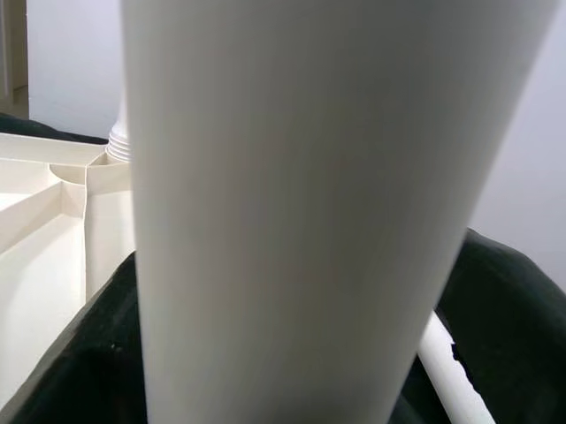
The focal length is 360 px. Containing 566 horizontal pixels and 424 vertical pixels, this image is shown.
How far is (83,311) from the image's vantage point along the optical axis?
0.064 meters

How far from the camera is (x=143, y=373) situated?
0.064 m

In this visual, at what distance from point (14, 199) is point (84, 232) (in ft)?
0.210

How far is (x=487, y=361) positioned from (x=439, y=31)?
58 mm

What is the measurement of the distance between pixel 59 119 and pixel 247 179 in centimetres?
43.7

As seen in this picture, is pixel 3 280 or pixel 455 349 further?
pixel 3 280

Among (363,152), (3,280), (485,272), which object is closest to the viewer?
(363,152)

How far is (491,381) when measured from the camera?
0.065 meters

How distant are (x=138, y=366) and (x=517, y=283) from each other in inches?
2.70

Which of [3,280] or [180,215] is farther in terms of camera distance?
[3,280]

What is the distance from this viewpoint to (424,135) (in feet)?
0.164

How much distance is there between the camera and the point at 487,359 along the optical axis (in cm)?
6.6

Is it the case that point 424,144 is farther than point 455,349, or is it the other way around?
point 455,349

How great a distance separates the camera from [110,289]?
0.066m

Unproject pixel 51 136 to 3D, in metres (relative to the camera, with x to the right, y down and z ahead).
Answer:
(-0.262, -0.081, 0.401)

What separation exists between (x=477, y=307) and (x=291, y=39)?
0.060 meters

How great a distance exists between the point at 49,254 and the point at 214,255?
0.860 feet

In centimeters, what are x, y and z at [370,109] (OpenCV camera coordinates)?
(1.1, -1.3, 4.6)

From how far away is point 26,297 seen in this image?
22.5 centimetres

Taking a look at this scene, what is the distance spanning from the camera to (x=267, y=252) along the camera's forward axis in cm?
5.2

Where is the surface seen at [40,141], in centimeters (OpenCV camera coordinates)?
(-26.0, -7.1, 37.9)

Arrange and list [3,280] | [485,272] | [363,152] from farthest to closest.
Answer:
[3,280] > [485,272] > [363,152]

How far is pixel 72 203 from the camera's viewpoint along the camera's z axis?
299mm
